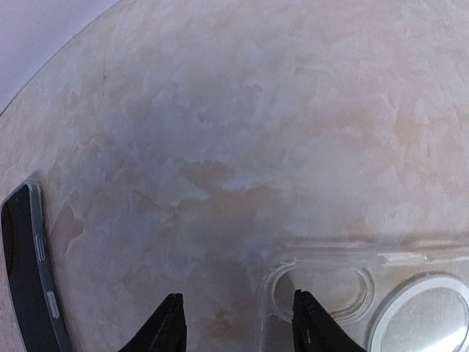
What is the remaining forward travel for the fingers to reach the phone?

0.8 inches

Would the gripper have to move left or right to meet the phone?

left

